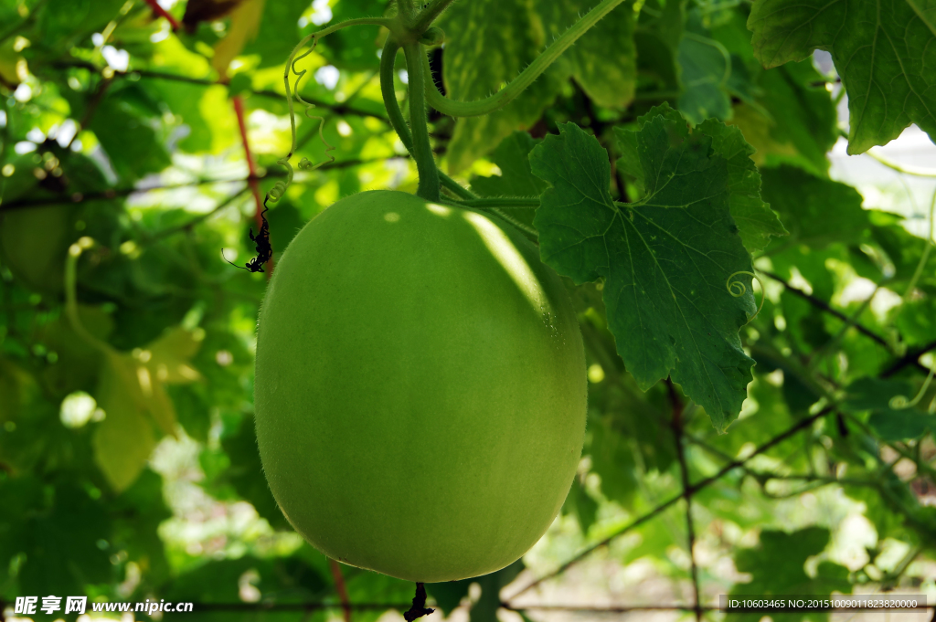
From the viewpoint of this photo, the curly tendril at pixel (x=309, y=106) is 62 centimeters away.
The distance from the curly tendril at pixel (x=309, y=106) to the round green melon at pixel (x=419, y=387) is 21 centimeters.
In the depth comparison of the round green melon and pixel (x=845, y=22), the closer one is the round green melon.
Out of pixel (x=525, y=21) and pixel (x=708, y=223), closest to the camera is pixel (x=708, y=223).
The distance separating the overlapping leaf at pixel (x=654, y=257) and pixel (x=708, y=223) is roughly 3 centimeters.
